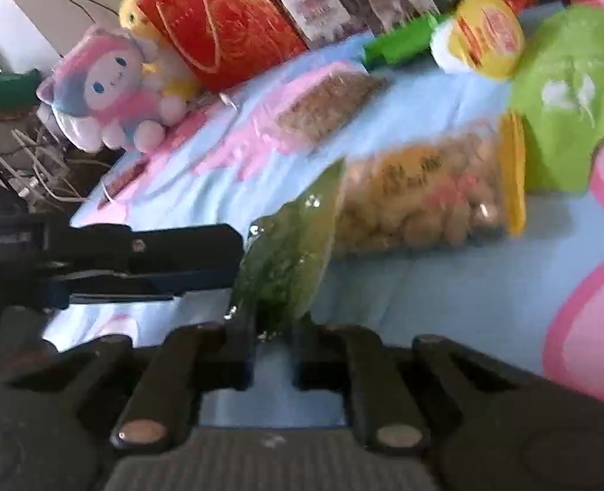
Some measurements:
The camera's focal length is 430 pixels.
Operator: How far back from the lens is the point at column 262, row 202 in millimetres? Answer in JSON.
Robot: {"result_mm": 265}
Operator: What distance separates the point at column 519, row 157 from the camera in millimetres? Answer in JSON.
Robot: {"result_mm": 138}
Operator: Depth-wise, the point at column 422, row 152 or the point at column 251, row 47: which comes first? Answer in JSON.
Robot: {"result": "point at column 422, row 152"}
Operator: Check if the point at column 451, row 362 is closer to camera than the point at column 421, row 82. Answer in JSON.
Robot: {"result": true}
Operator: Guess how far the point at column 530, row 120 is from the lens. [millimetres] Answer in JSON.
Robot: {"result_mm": 157}
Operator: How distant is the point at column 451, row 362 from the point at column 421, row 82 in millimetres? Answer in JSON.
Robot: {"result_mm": 214}
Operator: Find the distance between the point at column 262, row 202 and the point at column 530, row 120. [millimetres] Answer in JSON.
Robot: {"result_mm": 163}
